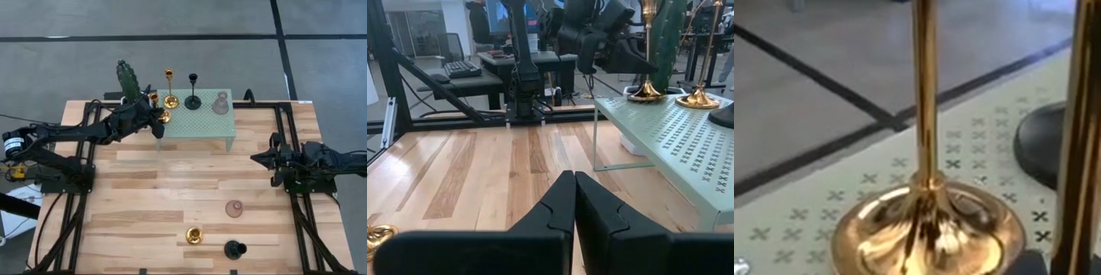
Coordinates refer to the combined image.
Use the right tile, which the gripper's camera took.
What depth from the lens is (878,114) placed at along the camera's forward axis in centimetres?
225.4

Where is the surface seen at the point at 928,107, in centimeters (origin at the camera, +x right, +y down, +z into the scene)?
(0.4, -0.9, 16.4)

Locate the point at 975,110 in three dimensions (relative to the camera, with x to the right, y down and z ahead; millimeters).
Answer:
(30, -13, 278)

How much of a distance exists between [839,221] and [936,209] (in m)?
0.043

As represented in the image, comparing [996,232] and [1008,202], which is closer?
[996,232]

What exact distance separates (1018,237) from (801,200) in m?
0.089

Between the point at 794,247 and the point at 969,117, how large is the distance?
4.43 inches

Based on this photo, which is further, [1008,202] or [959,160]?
[959,160]

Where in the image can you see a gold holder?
(1098,79)

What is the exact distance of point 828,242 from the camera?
20.2 cm

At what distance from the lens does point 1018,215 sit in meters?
0.212

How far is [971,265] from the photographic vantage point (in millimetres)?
176

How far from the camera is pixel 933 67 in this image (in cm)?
15.8

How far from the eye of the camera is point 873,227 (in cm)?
19.2

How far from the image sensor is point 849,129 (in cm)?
217.8

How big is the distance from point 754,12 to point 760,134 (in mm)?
1325

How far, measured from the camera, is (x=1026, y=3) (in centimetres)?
330.9

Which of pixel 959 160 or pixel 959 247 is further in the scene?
pixel 959 160
